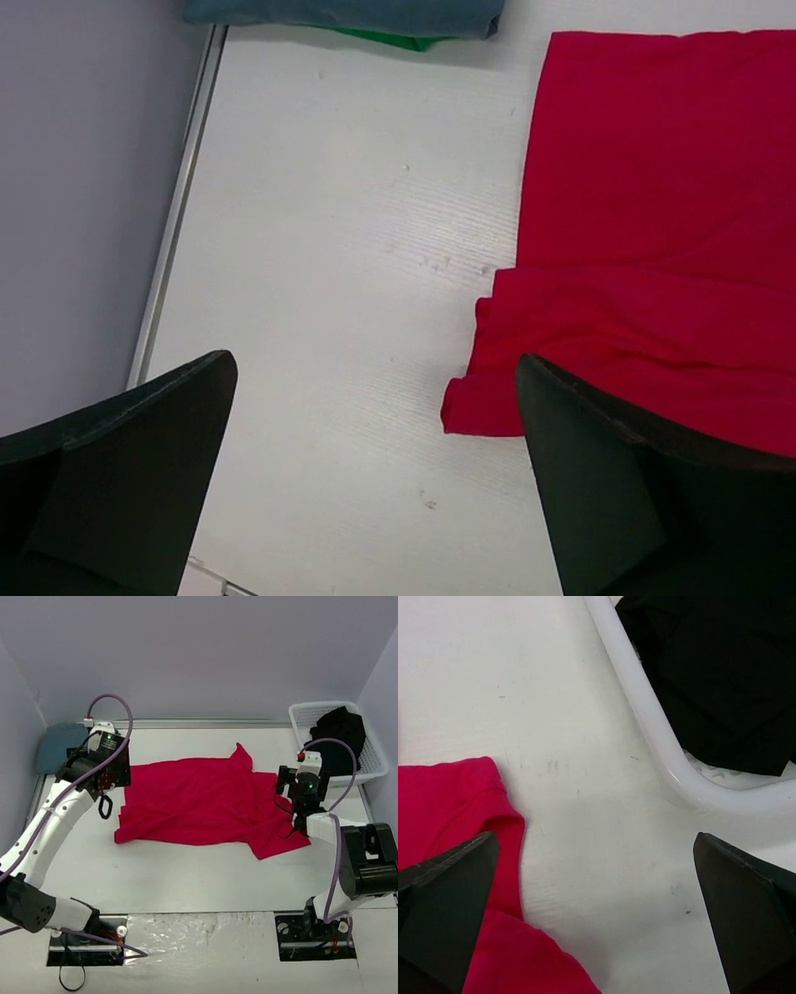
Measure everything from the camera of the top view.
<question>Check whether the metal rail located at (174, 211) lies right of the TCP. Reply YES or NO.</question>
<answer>NO.</answer>
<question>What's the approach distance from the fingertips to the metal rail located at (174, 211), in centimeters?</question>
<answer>27.7</answer>
